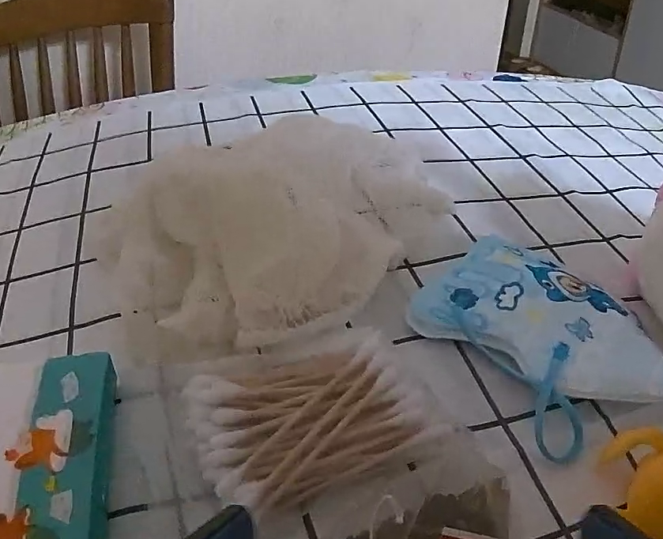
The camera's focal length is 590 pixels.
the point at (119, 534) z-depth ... 159 mm
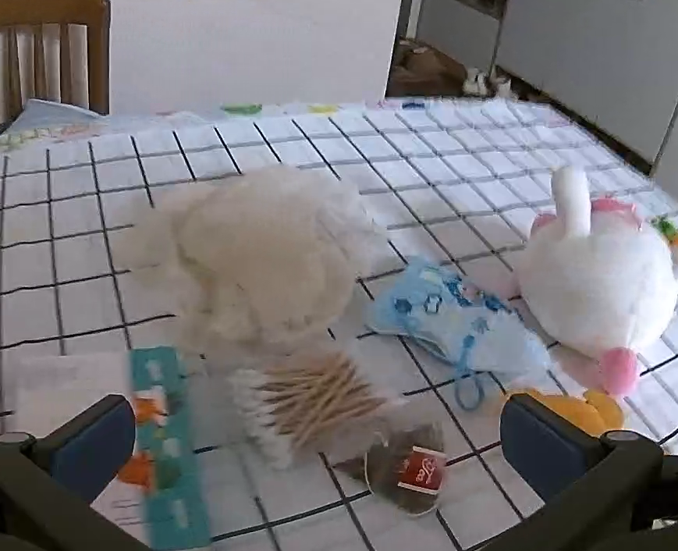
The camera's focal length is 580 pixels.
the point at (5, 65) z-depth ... 895 mm
